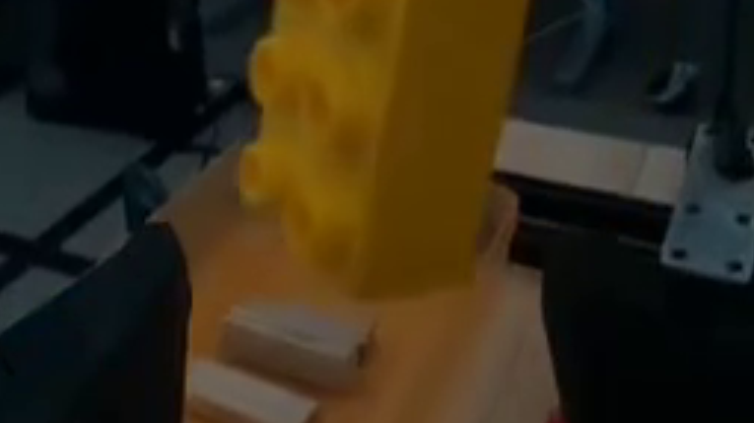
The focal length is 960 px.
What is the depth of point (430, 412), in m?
0.491
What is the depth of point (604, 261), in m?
0.095
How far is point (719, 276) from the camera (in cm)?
54.3
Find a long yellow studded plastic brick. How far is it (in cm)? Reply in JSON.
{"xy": [382, 19], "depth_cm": 11.2}
